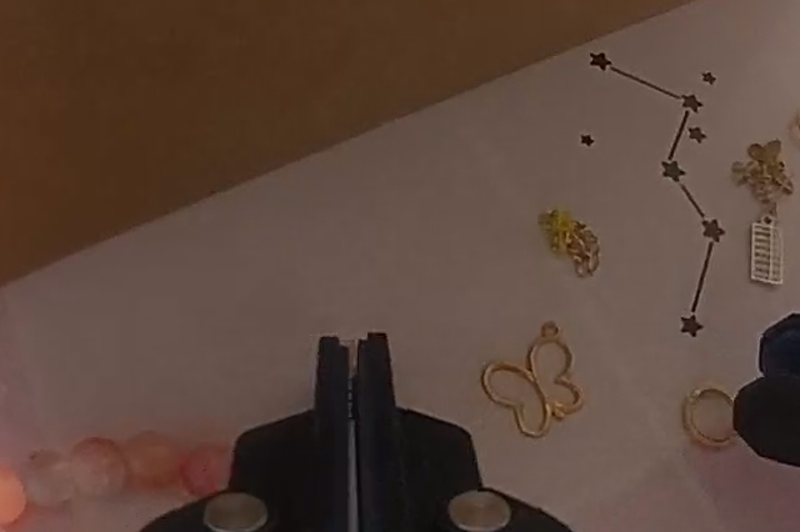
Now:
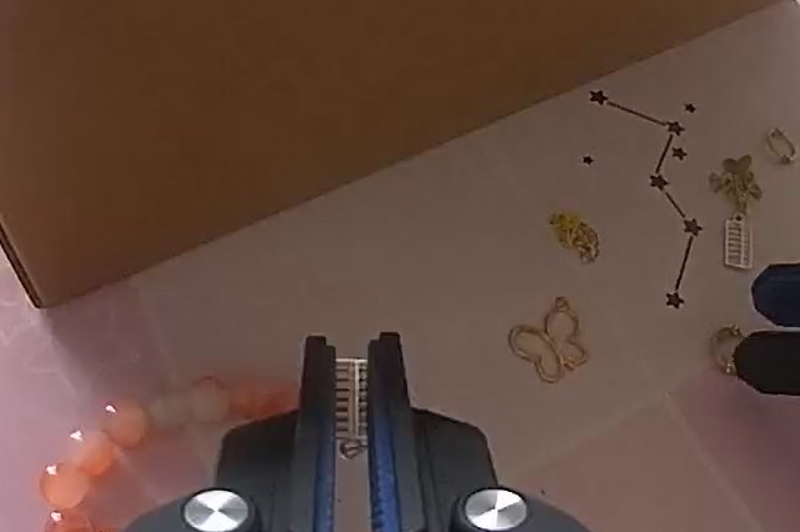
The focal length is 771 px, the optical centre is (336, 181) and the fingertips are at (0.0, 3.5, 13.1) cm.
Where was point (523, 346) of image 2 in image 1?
[500, 389]
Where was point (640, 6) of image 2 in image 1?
out of view
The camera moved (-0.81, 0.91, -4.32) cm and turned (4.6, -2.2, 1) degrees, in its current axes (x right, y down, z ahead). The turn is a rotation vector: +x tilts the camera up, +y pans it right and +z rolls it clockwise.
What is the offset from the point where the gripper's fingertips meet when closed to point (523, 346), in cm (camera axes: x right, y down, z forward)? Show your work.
Match in image 1: (500, 389)
Lens distortion: small
Corrected for the turn = (500, 389) rotated by (-4.6, 2.2, -1) degrees = (540, 456)
Shift in y = 456 - 346 = 110 px
Pixels from centre = 456 - 181 = 275 px
Depth = (focal length × move down - pixels from centre × move ahead) / shift = (771 × 0.91 - 275 × (-4.32)) / 110 = (701.61 - (-1188)) / 110 = 1889.61 / 110 = 17.2 cm
Right of the camera ≈ 4.3 cm
Down from the camera ≈ 3.8 cm
From the fingertips = (right, down, depth) - fingertips = (4.3, 3.8, 17.2) - (0.0, 3.5, 13.1) = (4.3, 0.3, 4.1) cm
If I closed now, would that point be between the fingertips? no
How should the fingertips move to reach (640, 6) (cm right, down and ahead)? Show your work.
Match in image 1: out of view, so can't triangulate
Depth ≈ 20.7 cm
Right of the camera ≈ 8.8 cm
Down from the camera ≈ -5.1 cm
From the fingertips = (right, down, depth) - fingertips = (8.8, -5.1, 20.7) - (0.0, 3.5, 13.1) = (8.8, -8.6, 7.6) cm
If I closed now, would that point be between the fingertips? no
